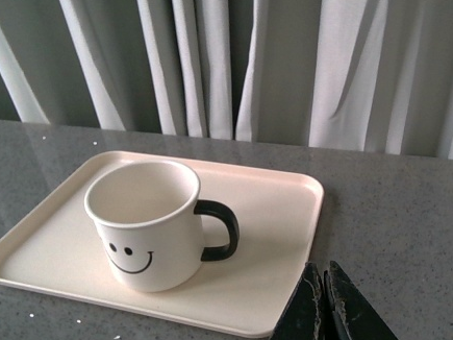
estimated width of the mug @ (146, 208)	9.1cm
